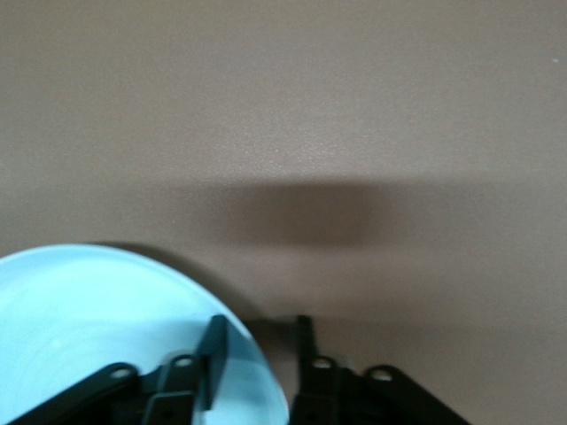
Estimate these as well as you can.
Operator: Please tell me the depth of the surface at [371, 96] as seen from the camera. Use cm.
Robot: 14.3cm
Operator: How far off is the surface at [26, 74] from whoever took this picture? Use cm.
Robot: 15.6cm
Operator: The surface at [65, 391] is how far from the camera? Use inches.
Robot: 3.9in
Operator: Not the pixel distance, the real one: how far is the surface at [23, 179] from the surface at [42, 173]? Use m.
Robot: 0.010m
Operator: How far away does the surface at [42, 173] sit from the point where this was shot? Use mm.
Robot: 160mm
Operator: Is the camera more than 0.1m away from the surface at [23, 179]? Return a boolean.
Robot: true
